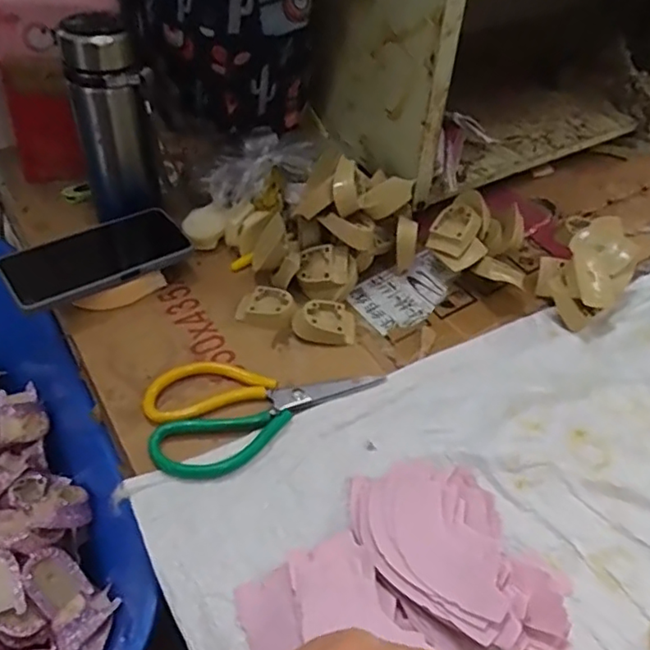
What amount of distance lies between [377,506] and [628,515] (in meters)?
0.18

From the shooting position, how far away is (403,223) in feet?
1.87

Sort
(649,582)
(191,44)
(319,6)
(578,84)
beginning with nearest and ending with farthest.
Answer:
(649,582) → (191,44) → (319,6) → (578,84)

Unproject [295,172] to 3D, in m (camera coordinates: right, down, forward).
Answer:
(-0.031, -0.164, 0.642)

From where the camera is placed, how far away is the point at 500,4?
733 mm

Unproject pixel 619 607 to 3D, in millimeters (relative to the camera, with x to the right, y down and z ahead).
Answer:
(197, 189, 400)

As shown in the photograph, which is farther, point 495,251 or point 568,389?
point 495,251

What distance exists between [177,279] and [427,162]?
0.27 meters

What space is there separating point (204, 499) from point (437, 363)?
230mm

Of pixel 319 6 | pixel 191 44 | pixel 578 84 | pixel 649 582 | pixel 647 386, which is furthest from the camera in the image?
pixel 578 84

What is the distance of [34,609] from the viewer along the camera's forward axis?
50.8 centimetres

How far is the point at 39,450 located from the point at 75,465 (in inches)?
1.52

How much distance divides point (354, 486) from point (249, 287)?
0.23 m

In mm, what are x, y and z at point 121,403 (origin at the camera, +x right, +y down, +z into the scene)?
(-165, 64, 484)

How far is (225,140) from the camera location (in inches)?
26.15

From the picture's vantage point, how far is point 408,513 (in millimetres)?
409

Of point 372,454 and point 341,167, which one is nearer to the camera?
point 372,454

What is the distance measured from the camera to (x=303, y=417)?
48.3cm

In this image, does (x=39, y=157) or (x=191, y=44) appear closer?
(x=191, y=44)

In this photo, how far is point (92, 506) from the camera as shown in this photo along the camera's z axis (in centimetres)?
55.1

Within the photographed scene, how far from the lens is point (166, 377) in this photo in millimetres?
492

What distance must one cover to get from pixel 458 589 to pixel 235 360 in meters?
0.26

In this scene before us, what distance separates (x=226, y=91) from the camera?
59.6 cm
